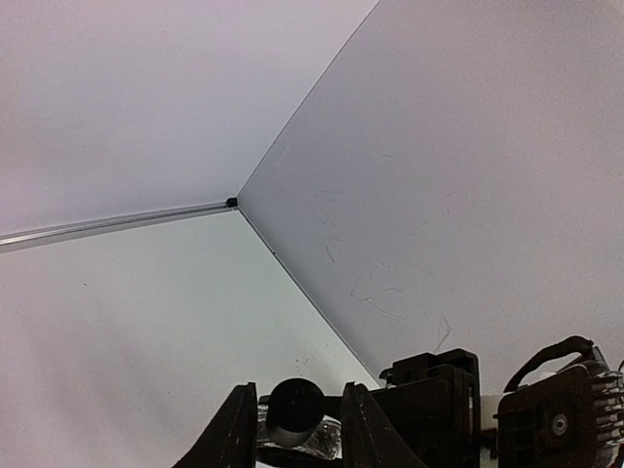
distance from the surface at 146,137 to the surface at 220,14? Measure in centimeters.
about 25.3 centimeters
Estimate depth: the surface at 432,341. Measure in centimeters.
about 67.2 centimeters
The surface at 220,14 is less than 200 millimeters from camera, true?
no
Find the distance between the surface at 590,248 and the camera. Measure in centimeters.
about 46.4 centimeters
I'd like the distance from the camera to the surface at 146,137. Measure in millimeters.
about 540 millimeters
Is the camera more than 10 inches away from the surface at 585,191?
yes
